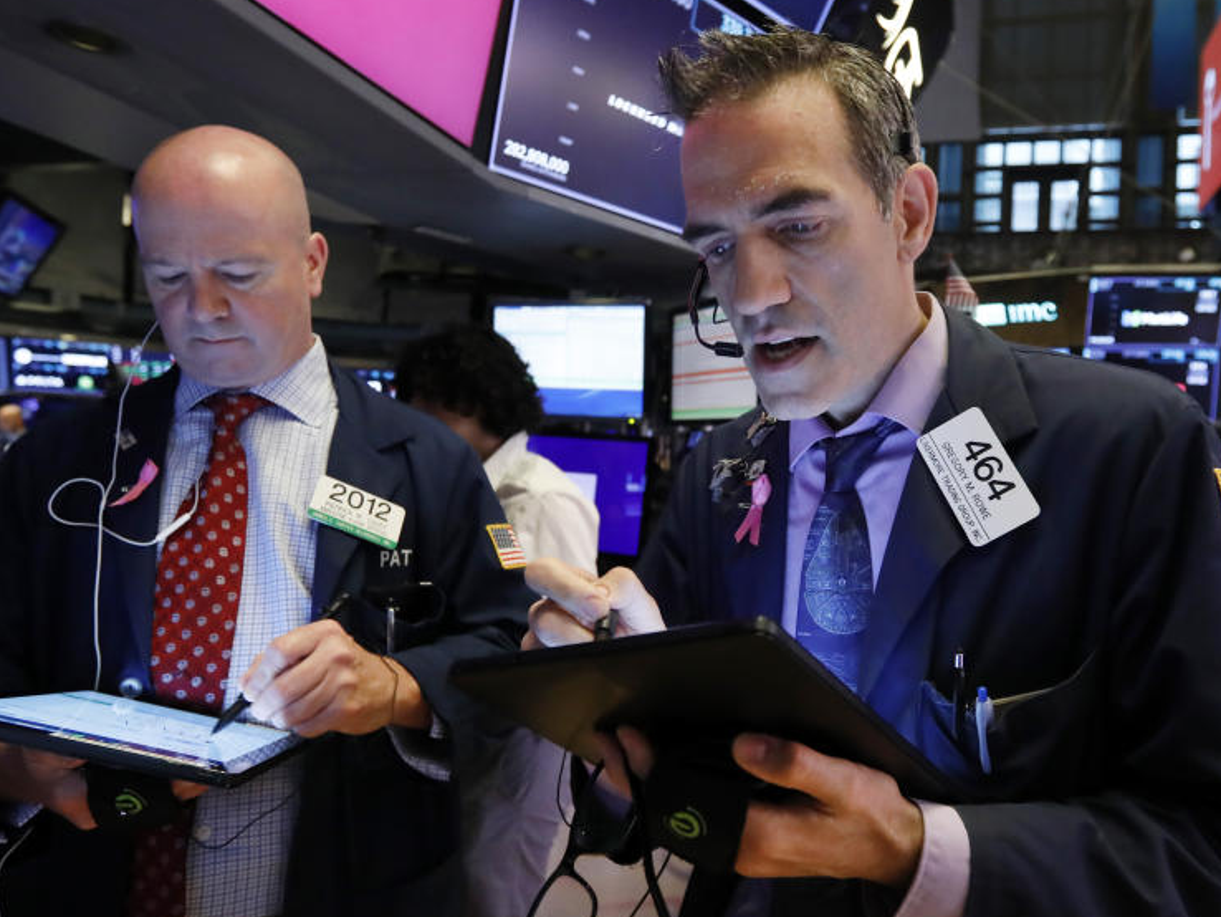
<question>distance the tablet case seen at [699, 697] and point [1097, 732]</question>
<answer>approx 11 in</answer>
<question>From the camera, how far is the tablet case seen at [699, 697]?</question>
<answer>Looks like 32 in.</answer>
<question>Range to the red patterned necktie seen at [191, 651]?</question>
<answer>Approximately 47 in.</answer>
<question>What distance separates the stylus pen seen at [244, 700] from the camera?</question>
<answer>41 in.</answer>
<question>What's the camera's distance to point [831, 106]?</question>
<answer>Roughly 38 in.</answer>
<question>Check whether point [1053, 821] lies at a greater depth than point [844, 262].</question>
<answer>No</answer>
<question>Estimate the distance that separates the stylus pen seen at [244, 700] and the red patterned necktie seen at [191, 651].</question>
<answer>Close to 6 in.</answer>
